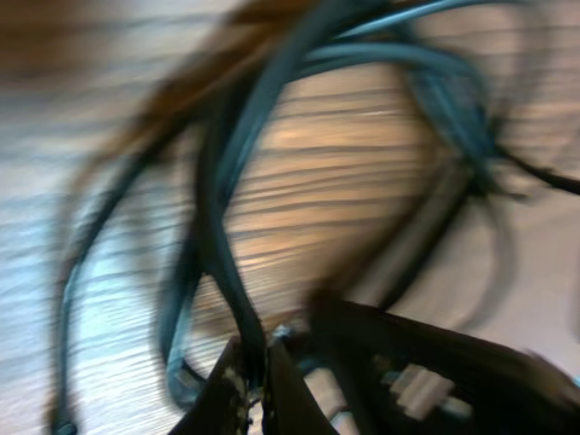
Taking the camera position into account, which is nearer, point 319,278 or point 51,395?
point 51,395

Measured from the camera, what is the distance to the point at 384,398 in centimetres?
14.3

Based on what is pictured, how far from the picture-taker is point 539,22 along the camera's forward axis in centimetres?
14.9

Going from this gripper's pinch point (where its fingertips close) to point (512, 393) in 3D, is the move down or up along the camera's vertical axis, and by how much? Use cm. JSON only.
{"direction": "down", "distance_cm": 2.0}

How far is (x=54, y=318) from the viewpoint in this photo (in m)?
0.12

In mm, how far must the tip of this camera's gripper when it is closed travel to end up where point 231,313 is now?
62

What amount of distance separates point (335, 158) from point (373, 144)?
0.02m

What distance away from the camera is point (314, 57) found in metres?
0.11

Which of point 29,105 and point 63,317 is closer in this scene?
point 29,105

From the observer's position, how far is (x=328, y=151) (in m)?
0.14

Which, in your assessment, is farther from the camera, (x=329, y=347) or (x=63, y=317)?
(x=329, y=347)

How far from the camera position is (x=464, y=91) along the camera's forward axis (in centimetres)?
15.0

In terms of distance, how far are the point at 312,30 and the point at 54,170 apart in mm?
77

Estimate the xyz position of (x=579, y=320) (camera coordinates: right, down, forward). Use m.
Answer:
(0.279, 0.100, 0.395)

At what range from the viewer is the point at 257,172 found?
125mm

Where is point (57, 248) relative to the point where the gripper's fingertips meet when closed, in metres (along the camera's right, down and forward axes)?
(-0.058, -0.025, 0.012)

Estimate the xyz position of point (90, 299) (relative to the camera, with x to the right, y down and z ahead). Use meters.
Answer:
(-0.064, 0.026, 0.121)

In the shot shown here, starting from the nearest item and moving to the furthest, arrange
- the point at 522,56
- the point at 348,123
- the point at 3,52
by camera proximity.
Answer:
the point at 3,52, the point at 348,123, the point at 522,56

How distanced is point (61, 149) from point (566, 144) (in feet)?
0.74

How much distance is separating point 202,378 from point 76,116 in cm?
12.4

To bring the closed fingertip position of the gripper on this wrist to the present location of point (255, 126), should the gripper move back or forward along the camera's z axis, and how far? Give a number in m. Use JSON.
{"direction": "forward", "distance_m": 0.020}

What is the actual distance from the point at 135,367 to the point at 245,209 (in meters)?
0.08

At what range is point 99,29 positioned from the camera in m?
0.08

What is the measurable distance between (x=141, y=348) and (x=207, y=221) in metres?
0.06

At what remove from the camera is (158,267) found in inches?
5.01

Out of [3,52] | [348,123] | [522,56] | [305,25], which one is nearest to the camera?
[3,52]

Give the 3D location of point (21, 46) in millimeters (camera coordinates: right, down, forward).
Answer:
(-57, -36, 79)
